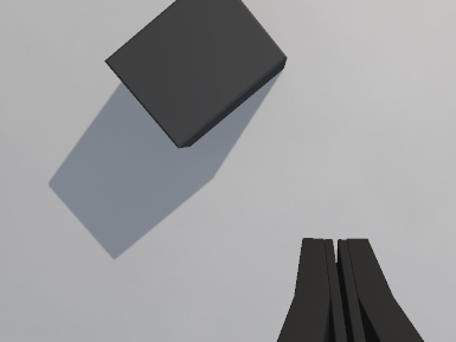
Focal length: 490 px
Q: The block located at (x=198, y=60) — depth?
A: It's 14.9 centimeters away.
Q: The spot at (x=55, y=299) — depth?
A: It's 18.2 centimeters away.
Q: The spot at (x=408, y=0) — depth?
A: It's 17.6 centimeters away.
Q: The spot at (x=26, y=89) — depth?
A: It's 17.5 centimeters away.
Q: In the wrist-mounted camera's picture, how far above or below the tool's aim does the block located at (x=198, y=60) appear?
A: Just 4.1 centimeters up.
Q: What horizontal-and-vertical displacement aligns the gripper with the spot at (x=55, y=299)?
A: Roughly 9.8 centimeters to the left and 4.6 centimeters down.
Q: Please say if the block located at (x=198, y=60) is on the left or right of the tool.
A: That's left.
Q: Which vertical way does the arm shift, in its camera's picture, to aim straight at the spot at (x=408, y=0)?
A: Go up.
